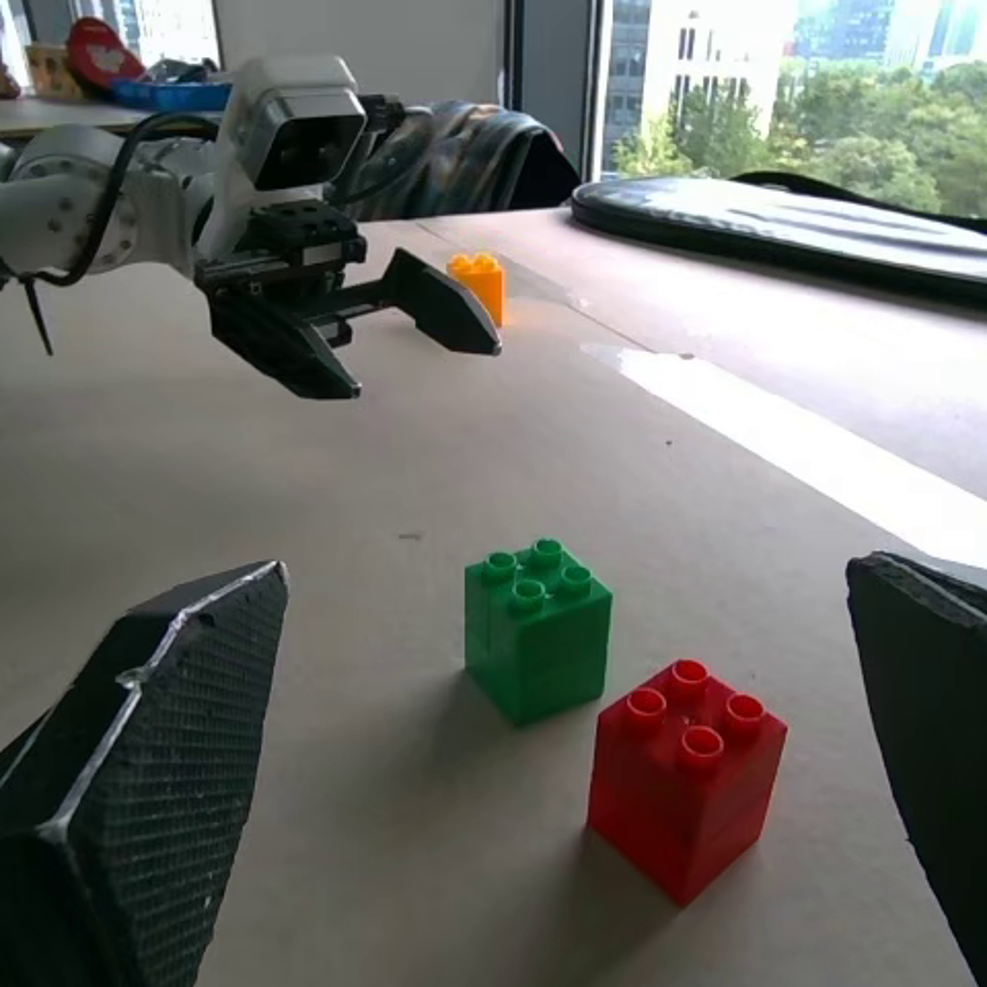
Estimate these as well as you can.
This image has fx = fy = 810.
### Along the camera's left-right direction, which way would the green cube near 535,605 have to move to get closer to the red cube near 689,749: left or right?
right

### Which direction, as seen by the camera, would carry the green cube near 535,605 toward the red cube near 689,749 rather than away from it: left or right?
right

